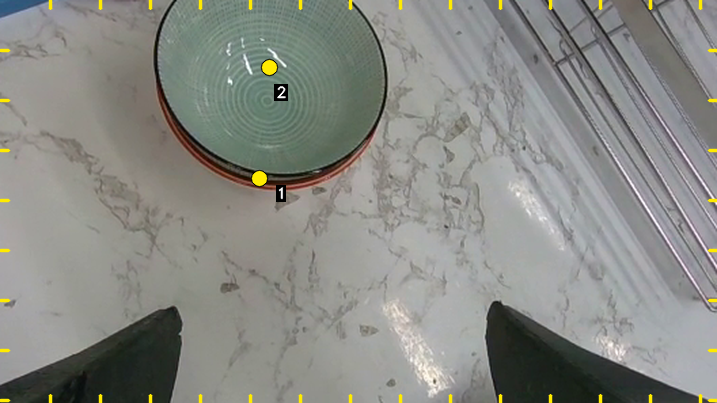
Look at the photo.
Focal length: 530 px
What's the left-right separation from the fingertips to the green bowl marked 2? left: 1.4in
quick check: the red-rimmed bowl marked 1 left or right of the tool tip left
